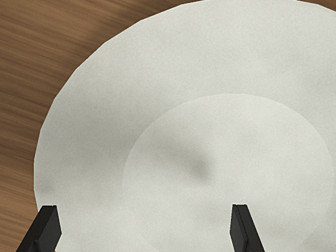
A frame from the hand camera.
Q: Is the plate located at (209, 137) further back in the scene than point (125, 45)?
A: yes
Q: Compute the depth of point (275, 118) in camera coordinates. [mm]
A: approx. 152 mm
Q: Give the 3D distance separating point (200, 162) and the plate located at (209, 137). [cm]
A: approx. 1.6 cm
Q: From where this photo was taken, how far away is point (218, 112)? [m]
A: approx. 0.152 m
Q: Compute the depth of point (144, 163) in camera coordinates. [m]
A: approx. 0.166 m
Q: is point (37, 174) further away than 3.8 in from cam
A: yes
